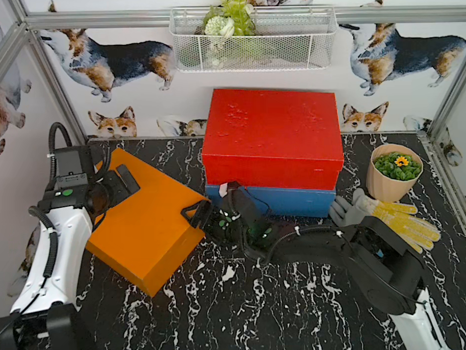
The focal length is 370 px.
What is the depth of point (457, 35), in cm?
102.4
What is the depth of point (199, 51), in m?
0.885
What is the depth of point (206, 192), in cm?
97.0
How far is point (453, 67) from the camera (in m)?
1.094
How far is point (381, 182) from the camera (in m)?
0.994
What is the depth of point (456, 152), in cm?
117.9
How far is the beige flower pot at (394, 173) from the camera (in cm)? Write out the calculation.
Physical size ≈ 13.6 cm
Opposite edges: (367, 169), (420, 177)
Size in pixels = √((420 - 367)² + (177 - 169)²) = 54 px
Distance from the camera = focal length · physical size / size in pixels = 370 · 13.6 / 54 = 93.2 cm
